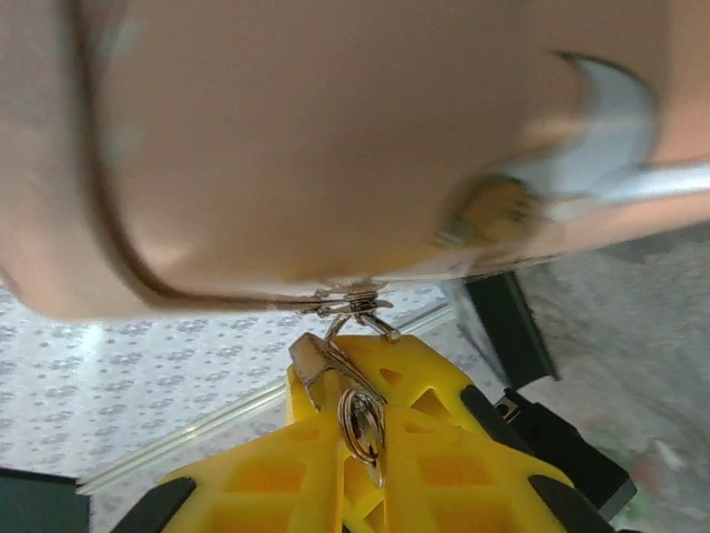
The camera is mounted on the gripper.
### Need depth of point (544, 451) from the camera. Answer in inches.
5.8 in from the camera.

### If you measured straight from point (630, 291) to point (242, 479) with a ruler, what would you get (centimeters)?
Approximately 19.7 cm.

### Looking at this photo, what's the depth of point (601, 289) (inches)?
It's 8.9 in away.

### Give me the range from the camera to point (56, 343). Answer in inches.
Its depth is about 25.7 in.

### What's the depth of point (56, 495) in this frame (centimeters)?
Somewhere near 99.8 cm.

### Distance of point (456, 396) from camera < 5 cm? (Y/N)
N.

